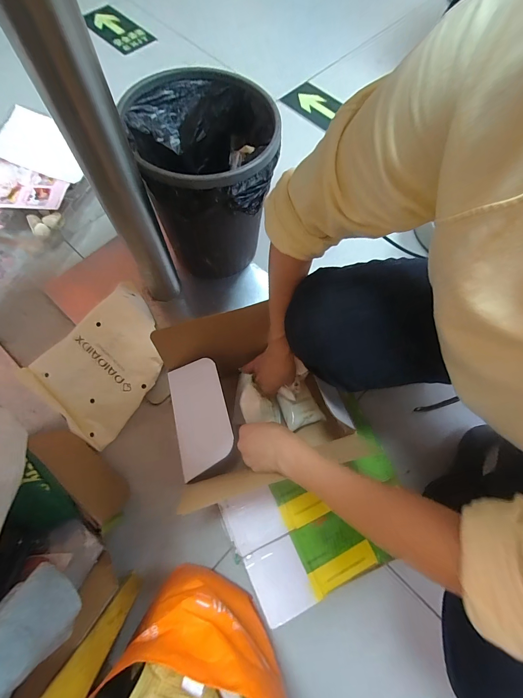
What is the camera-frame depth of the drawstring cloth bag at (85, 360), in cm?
65.5
